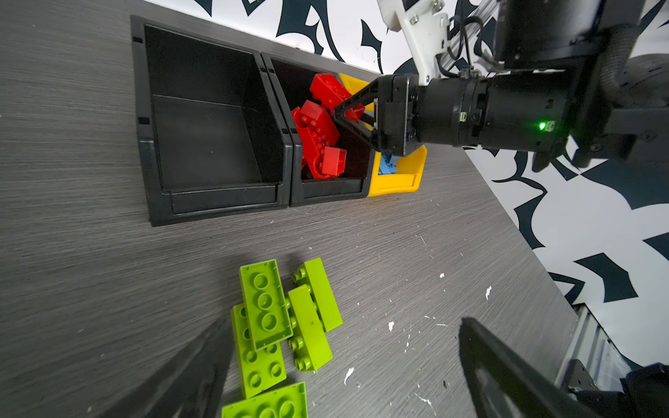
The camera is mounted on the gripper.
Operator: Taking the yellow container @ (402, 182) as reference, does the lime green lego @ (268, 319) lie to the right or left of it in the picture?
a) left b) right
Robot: a
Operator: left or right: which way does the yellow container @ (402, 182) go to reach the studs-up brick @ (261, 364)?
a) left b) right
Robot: a
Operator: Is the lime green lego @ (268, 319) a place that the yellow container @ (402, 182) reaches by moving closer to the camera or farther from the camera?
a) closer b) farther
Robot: a
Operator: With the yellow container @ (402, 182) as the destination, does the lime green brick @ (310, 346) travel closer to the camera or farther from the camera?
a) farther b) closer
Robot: a
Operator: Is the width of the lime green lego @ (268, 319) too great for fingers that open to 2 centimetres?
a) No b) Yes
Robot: b
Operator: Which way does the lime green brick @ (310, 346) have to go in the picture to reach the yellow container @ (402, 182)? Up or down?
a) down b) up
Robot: b
